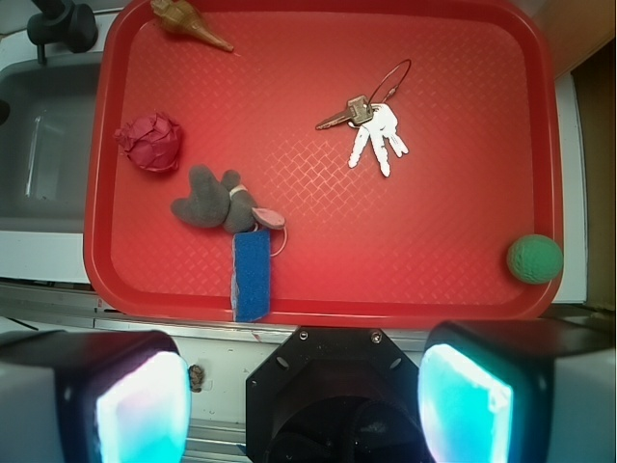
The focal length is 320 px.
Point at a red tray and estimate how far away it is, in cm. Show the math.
Position in the image: (403, 250)
Edges: (91, 163), (559, 163)
Span in pixels = 559 - 91 = 468 px
Real span ≈ 39.1 cm
Depth = focal length · real span / span in pixels = 320 · 39.1 / 468 = 26.7 cm
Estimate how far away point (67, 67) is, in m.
0.291
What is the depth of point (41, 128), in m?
0.291
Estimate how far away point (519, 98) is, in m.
0.264
